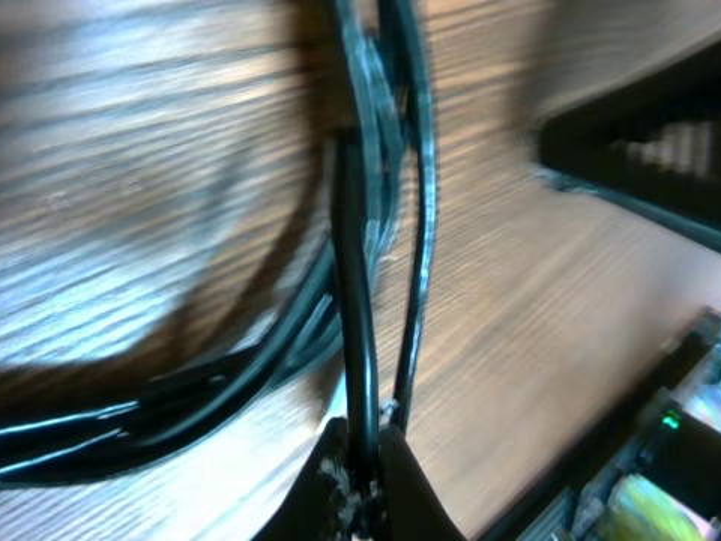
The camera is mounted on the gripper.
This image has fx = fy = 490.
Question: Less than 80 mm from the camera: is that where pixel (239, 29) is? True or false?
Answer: false

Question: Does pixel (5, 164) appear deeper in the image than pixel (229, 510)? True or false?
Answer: false

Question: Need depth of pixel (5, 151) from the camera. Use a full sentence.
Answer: The depth of pixel (5, 151) is 83 mm.

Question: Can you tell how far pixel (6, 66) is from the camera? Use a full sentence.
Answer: In this image, the depth of pixel (6, 66) is roughly 79 mm.

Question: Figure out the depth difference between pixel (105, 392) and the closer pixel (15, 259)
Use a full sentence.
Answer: From the camera, pixel (105, 392) is more distant than pixel (15, 259) by 22 mm.

